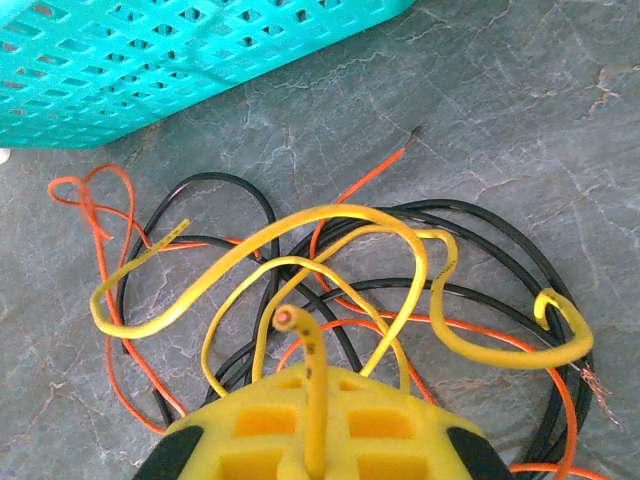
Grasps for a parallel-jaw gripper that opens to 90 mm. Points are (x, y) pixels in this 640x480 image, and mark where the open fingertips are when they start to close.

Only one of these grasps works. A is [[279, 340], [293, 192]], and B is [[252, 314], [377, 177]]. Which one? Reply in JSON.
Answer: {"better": "A", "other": "finger_hits_object"}

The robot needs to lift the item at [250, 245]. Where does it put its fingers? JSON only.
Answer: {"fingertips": [[269, 344], [270, 214]]}

